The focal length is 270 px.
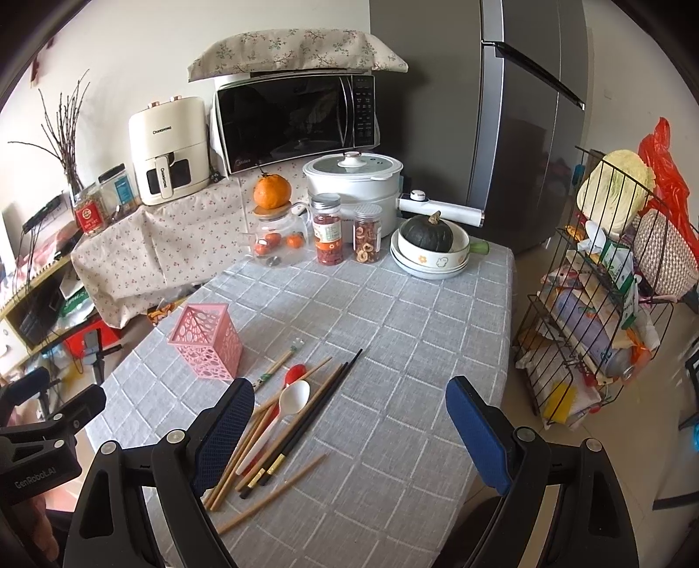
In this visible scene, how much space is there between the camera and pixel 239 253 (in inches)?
29.78

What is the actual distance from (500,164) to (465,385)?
761mm

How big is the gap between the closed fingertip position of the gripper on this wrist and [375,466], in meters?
0.228

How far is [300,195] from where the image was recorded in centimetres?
77.0

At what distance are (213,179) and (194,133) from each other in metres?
0.161

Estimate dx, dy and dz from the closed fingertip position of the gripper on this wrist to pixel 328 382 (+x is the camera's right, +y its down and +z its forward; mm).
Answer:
(-33, 71, 246)

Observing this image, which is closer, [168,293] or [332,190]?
[332,190]

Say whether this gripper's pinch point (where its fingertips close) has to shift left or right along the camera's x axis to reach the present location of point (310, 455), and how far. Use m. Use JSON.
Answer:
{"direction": "left", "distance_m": 0.053}

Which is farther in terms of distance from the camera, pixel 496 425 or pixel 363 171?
pixel 363 171

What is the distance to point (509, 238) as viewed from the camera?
2.847 feet

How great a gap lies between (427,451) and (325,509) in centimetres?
14.7

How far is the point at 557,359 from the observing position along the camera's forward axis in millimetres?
469

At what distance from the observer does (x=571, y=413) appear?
418 millimetres

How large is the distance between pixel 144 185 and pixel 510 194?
1.099 m

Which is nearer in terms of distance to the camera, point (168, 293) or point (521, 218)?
point (168, 293)

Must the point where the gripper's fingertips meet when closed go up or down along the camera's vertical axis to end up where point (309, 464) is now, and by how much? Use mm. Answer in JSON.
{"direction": "down", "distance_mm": 157}

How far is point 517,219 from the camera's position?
820mm

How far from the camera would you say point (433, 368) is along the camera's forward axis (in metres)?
0.391

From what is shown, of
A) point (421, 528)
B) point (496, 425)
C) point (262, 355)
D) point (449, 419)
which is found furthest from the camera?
point (262, 355)

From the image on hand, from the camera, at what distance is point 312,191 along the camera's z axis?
0.563 m

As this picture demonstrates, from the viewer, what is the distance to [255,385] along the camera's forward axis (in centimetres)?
37.0

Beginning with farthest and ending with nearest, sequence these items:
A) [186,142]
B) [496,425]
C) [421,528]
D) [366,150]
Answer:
[366,150] → [186,142] → [421,528] → [496,425]

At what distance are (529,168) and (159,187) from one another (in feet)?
3.750

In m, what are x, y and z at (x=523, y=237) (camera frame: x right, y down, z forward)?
(0.721, -0.295, 0.933)

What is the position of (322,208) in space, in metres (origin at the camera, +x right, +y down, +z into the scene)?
(-0.055, -0.188, 0.486)

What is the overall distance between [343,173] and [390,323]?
1.045 ft

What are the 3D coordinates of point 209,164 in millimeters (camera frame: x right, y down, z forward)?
(-414, -416, 625)
